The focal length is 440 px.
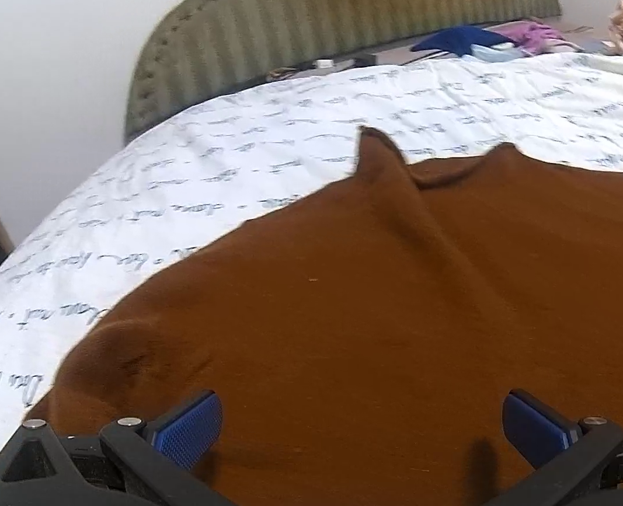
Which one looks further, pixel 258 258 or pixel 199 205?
pixel 199 205

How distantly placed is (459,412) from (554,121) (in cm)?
39.9

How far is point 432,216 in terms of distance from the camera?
0.955ft

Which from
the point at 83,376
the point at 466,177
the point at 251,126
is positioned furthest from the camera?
the point at 251,126

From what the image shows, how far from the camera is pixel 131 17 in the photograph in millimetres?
984

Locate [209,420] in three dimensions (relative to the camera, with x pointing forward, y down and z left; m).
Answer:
(0.125, 0.051, 0.032)

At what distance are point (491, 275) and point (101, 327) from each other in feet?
0.71

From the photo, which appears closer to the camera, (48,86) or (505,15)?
(48,86)

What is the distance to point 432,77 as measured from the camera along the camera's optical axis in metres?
0.58

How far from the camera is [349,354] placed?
204mm

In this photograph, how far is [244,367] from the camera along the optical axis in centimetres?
20.8

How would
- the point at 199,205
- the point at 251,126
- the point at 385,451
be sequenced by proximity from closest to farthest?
the point at 385,451 < the point at 199,205 < the point at 251,126

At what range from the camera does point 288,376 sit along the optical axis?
0.20 meters

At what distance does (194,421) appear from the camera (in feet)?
0.38

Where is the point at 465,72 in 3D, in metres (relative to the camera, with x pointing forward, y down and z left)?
(0.563, -0.265, -0.212)

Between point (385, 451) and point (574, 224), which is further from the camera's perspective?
point (574, 224)

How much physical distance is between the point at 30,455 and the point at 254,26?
1263 millimetres

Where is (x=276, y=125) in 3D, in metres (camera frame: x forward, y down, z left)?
(0.536, -0.161, 0.046)

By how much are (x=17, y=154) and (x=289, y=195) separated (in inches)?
38.92

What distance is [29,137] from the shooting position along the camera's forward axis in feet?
3.14

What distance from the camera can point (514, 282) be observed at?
0.21 m

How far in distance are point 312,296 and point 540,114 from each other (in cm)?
38.5

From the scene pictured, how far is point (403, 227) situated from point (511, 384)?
132 millimetres
